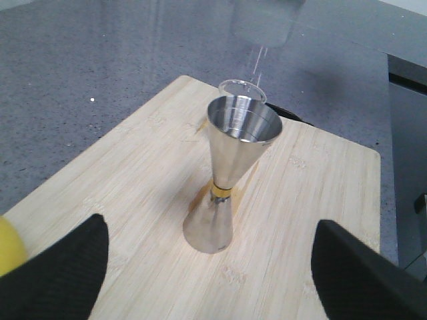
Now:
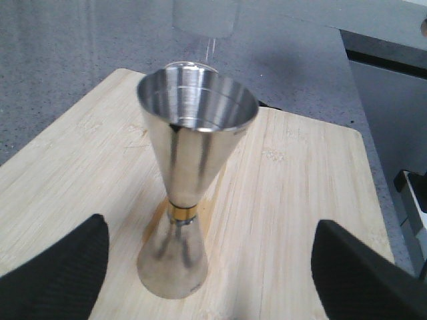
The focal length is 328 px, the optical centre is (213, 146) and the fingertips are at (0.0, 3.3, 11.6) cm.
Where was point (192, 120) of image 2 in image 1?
[238, 130]
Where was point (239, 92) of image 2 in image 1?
[272, 117]
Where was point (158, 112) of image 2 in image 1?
[216, 123]
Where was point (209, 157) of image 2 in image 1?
[244, 159]
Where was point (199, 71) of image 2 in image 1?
[247, 99]
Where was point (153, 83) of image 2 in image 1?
[216, 104]
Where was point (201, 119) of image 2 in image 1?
[244, 130]
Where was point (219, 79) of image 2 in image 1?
[260, 106]
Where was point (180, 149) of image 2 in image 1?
[227, 149]
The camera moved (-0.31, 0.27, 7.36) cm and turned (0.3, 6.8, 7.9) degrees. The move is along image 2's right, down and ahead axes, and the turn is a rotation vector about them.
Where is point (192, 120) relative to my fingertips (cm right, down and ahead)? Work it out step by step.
In image 1: (238, 130)
Lens distortion: small, but the shift is too small to rely on once the turn is undone
Depth by eye ≈ 14.7 cm
Right of the camera = (x - centre x) · depth / focal length = (192 - 213) · 14.7 / 328 = -0.9 cm
Down from the camera = (y - centre y) · depth / focal length = (120 - 146) · 14.7 / 328 = -1.2 cm
Offset = (right, down, depth) - fingertips = (-0.9, -1.2, 14.7) - (0.0, 3.3, 11.6) = (-0.9, -4.5, 3.1) cm
Between the fingers? no
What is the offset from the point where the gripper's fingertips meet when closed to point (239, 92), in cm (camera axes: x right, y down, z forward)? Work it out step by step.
In image 1: (272, 117)
Lens distortion: small
With the camera's turn undone = (272, 117) rotated by (-0.3, -6.8, -7.9) degrees = (228, 114)
Parallax in y = 114 - 92 = 22 px
Pixels from centre = 114 - 146 = -32 px
Depth = (focal length · move down - pixels from centre · move ahead) / parallax = (328 · 0.27 - (-32) · 7.36) / 22 = (88.56 - (-235.52)) / 22 = 324.08 / 22 = 14.7 cm
Right of the camera = (x - centre x) · depth / focal length = (239 - 213) · 14.7 / 328 = 1.2 cm
Down from the camera = (y - centre y) · depth / focal length = (92 - 146) · 14.7 / 328 = -2.4 cm
Offset = (right, down, depth) - fingertips = (1.2, -2.4, 14.7) - (0.0, 3.3, 11.6) = (1.2, -5.7, 3.1) cm
Between the fingers? no
